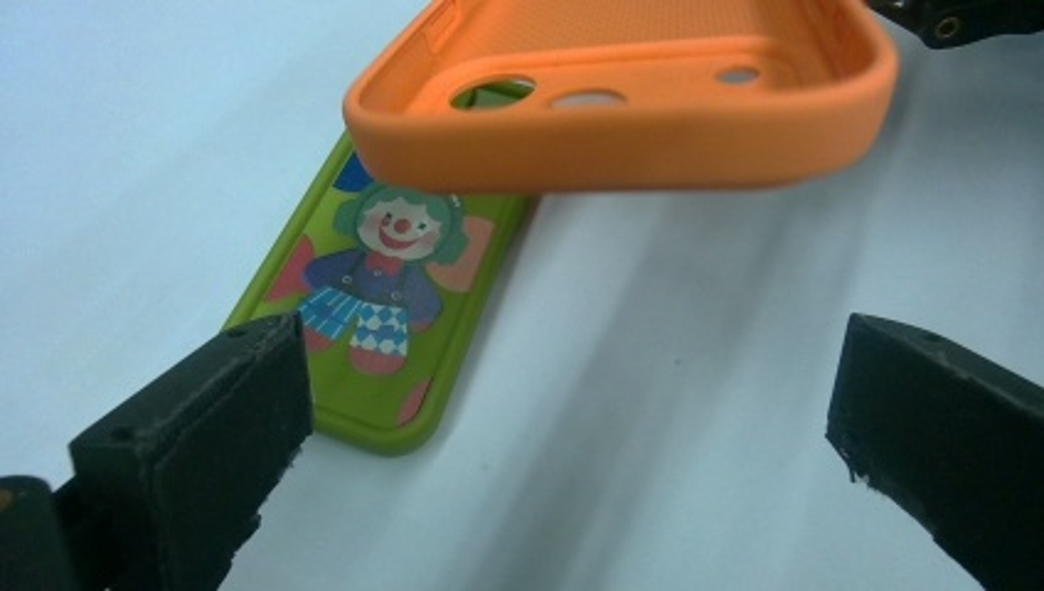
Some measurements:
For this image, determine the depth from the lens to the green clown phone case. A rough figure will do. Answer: The green clown phone case sits about 7 inches away.
